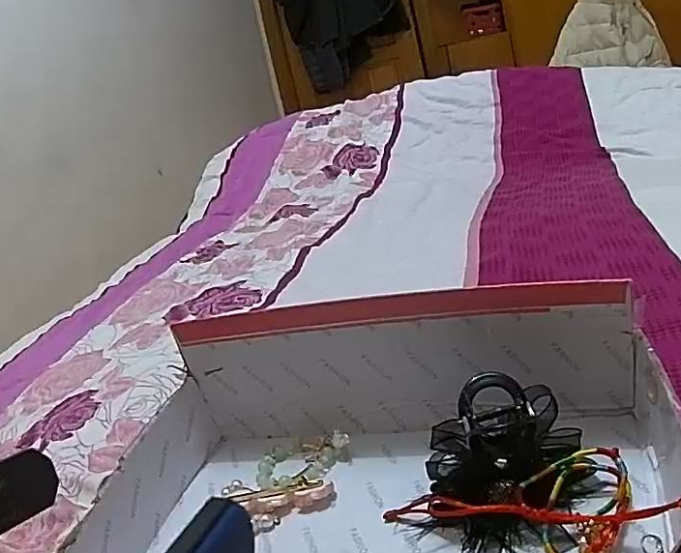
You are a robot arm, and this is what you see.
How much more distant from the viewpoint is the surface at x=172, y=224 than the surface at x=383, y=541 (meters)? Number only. 2.24
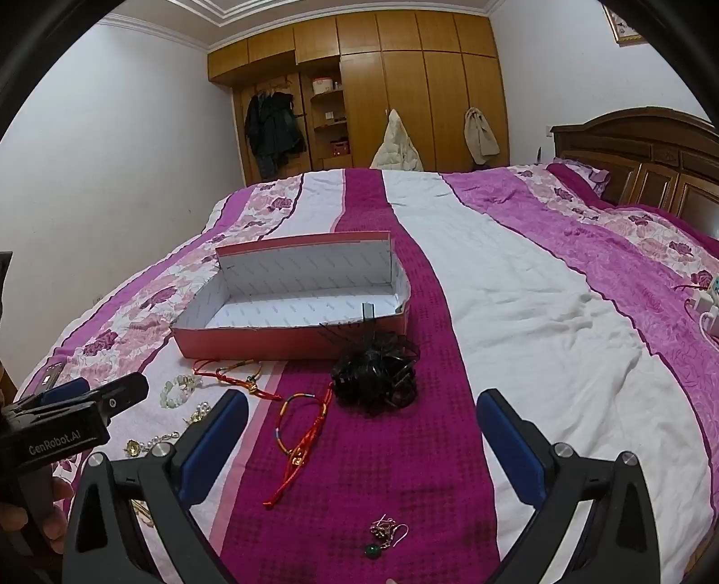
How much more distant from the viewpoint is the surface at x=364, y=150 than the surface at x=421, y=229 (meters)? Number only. 1.74
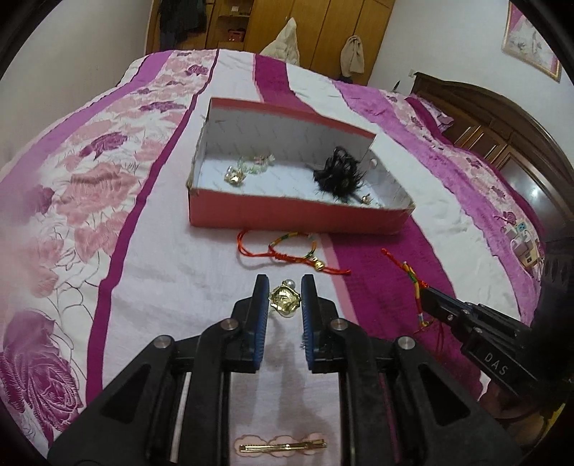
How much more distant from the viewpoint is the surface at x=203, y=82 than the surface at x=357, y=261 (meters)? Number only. 0.45
